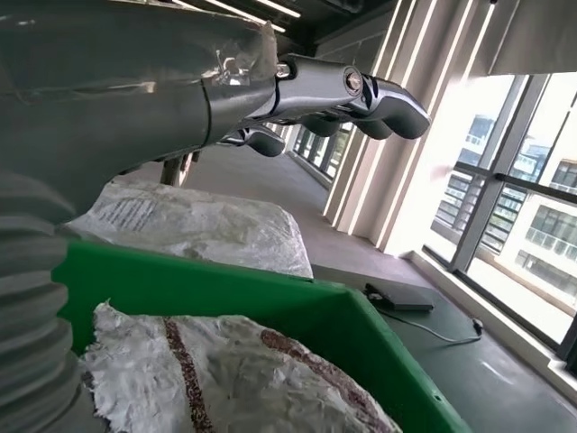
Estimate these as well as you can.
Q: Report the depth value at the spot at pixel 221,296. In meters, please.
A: 0.315 meters
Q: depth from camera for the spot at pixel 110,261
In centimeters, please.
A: 29.5 centimeters
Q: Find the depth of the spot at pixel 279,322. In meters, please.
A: 0.330 meters
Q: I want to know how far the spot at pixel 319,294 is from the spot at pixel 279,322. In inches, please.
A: 1.6 inches
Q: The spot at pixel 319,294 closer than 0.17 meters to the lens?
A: nope
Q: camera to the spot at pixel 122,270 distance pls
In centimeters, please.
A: 29.7 centimeters
